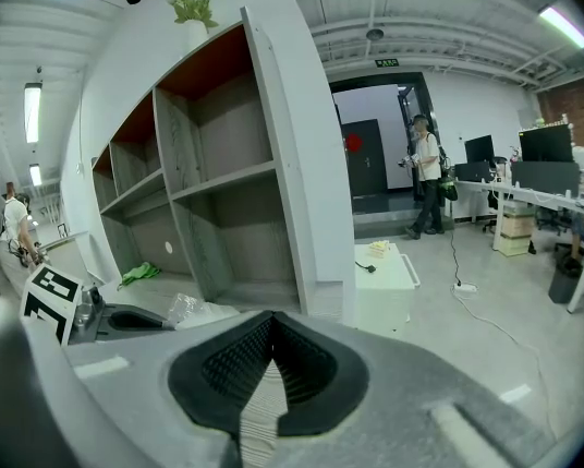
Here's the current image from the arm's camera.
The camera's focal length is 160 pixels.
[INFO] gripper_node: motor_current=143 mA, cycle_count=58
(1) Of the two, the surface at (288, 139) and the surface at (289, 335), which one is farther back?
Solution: surface at (288, 139)
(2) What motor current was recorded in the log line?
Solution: The recorded motor current was 143 mA.
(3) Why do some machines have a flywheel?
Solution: A flywheel stores rotational energy and helps keep the machine's speed steady.
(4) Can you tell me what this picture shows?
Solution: It is a wide-angle view from a gripper with black ridged fingers, looking across an office with empty wooden shelves, desks and a couple of people.
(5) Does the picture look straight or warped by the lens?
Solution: Warped, with strong fisheye distortion
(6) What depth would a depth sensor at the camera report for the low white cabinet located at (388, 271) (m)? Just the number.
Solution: 0.69
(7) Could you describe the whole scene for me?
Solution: A gripper with dark ridged fingers fills the foreground, with a black-and-white printed marker off to its left. Behind it stands an empty shelving unit with a plant on top, and to the right a person in a light shirt and dark trousers is near a doorway. Desks with monitors line the far right, under a ceiling with exposed pipes.
